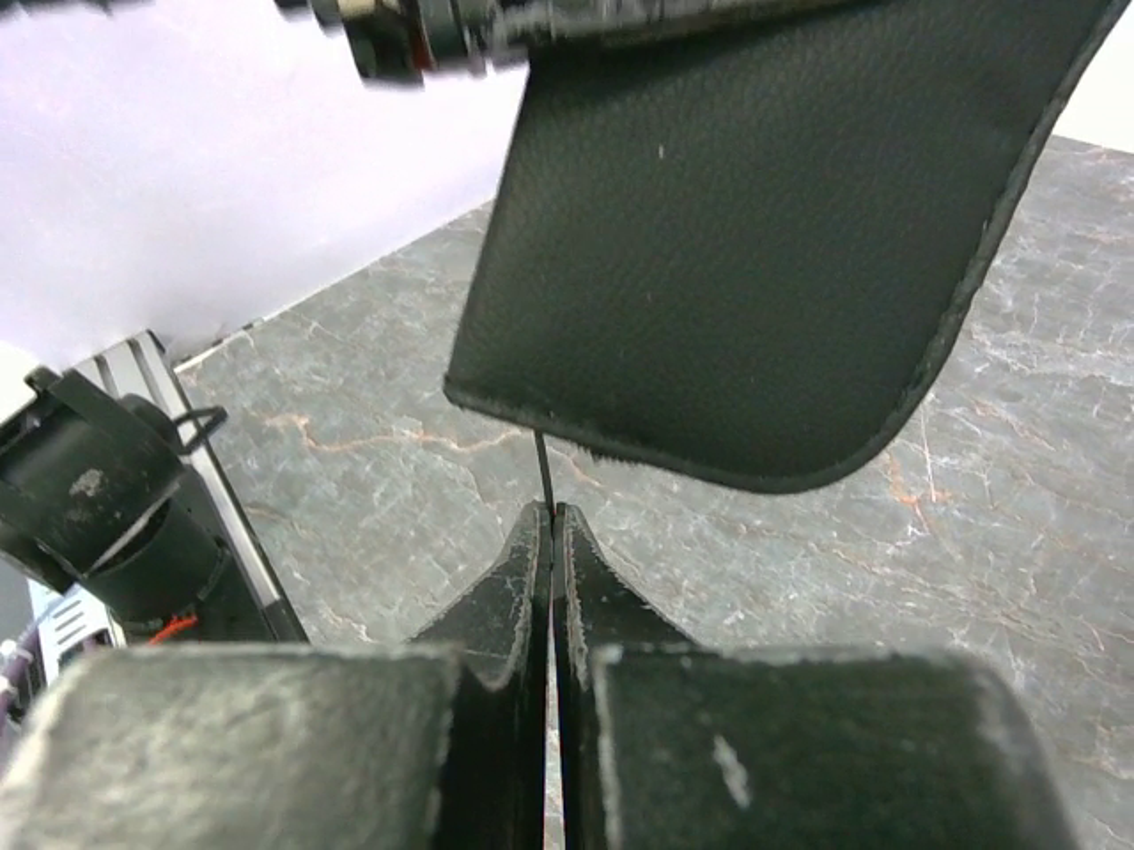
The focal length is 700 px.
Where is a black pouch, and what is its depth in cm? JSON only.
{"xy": [750, 220], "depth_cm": 12.1}
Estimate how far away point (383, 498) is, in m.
0.44
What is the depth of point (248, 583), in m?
0.41
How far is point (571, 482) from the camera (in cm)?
42.2
